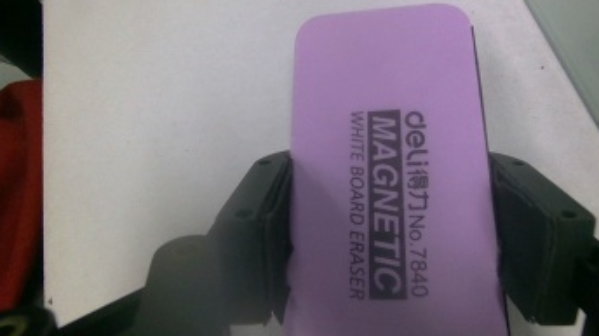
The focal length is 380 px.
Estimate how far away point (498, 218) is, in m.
0.079
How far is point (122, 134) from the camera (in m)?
0.142
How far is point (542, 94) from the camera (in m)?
0.124
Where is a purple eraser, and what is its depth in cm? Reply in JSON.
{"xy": [396, 302], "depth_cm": 7.3}
